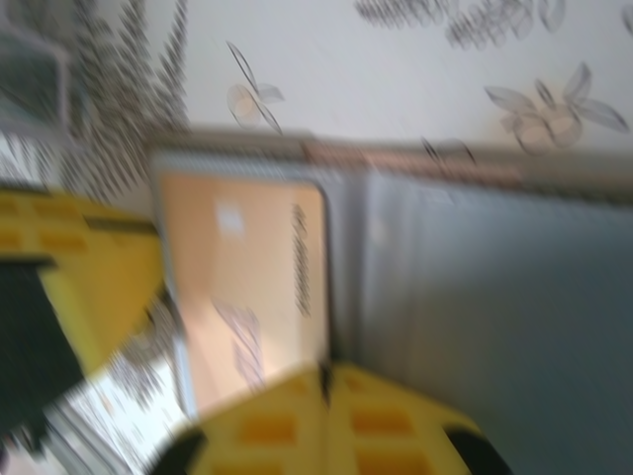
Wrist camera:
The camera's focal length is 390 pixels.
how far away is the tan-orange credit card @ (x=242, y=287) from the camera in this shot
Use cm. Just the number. 10.0
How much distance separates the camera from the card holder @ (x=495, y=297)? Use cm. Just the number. 7.0
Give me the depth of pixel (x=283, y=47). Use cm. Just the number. 8.3
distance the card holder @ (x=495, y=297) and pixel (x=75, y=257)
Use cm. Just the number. 9.2
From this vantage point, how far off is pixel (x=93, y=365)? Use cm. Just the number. 9.7
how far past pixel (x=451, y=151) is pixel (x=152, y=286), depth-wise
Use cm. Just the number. 4.4
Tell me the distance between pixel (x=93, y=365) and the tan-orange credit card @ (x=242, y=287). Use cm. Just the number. 4.3
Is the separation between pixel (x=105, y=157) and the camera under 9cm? Nope
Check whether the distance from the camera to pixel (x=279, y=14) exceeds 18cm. Nope
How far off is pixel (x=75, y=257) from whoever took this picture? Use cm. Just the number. 9.0
